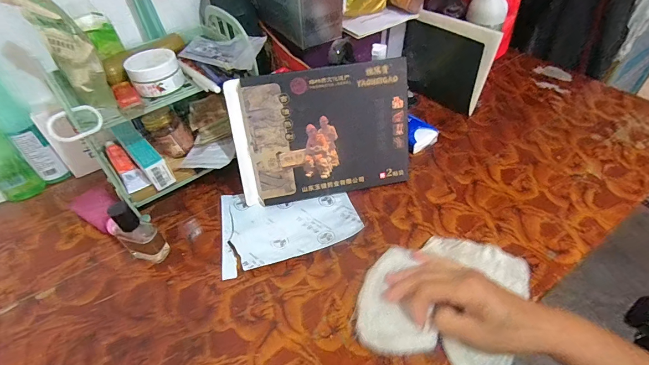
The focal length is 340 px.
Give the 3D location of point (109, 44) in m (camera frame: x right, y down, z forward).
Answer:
(-0.260, -0.167, 0.409)

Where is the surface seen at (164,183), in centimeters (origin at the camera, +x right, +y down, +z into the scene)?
(-20.6, 0.1, 43.5)

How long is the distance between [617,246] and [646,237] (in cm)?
15.7

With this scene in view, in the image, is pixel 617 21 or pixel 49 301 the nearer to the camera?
pixel 49 301

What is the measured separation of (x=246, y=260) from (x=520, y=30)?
0.763 metres

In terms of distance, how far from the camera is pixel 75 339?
350 mm

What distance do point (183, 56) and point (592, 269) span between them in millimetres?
1836

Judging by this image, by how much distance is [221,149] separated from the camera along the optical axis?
46.4 centimetres

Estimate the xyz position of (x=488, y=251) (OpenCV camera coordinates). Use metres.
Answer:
(0.190, 0.080, 0.392)

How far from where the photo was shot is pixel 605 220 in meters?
0.425

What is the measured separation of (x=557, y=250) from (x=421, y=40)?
1.254 feet

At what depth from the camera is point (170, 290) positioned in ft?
1.261

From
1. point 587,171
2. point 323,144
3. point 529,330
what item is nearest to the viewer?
point 529,330

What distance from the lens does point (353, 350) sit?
1.093ft

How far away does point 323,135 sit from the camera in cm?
43.2

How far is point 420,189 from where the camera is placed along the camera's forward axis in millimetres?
470

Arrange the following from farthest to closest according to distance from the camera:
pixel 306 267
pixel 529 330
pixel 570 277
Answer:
pixel 570 277
pixel 306 267
pixel 529 330

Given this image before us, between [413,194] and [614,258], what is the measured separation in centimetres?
159.2

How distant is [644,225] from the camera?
62.68 inches

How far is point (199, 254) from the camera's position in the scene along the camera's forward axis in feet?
1.358

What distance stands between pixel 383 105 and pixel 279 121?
0.435ft

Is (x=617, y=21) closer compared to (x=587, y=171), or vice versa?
(x=587, y=171)

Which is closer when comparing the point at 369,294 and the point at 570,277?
the point at 369,294
